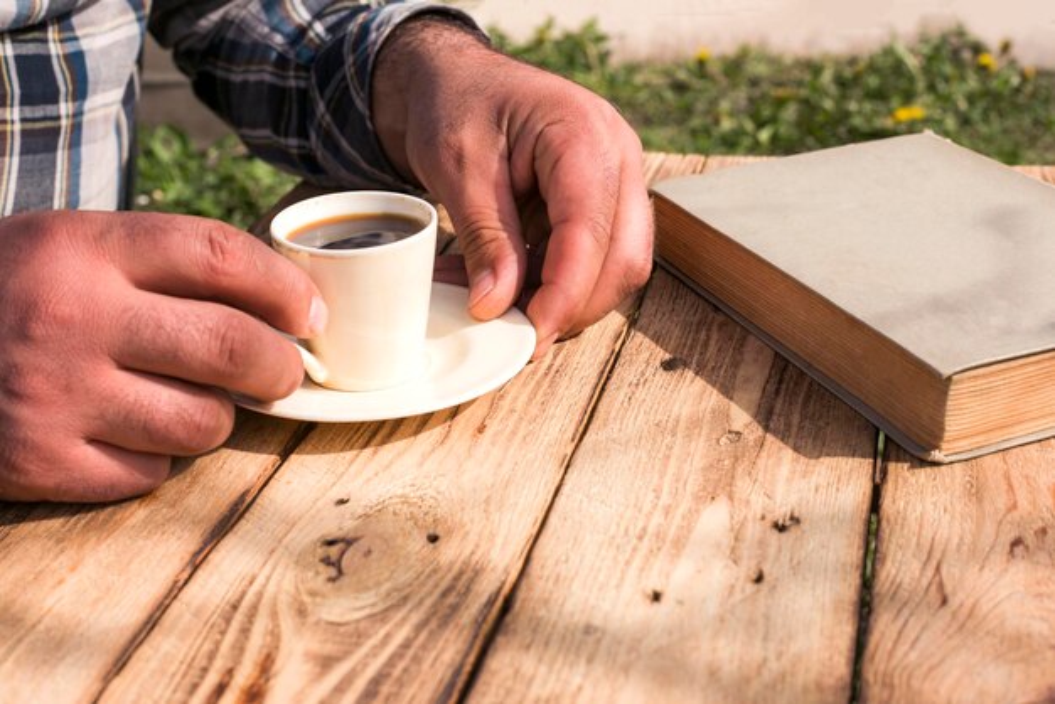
Q1. Longest side of the white saucer located at 445,371 — how long?
A1. 10.8 centimeters

Q2. Please report the distance between the lens and the white saucer located at 445,371.
A2. 67.7 centimeters

